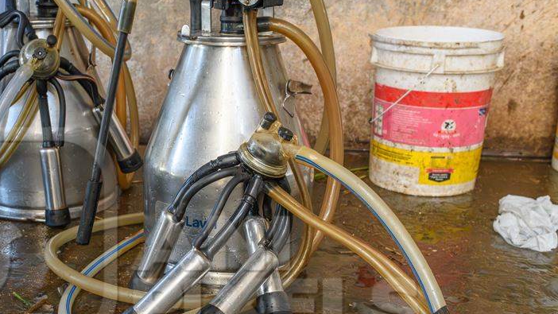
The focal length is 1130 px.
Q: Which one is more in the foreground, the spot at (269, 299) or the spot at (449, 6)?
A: The spot at (269, 299).
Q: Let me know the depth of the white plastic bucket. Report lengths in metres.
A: 2.42m.
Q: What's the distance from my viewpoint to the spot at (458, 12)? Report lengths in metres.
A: 2.66m.
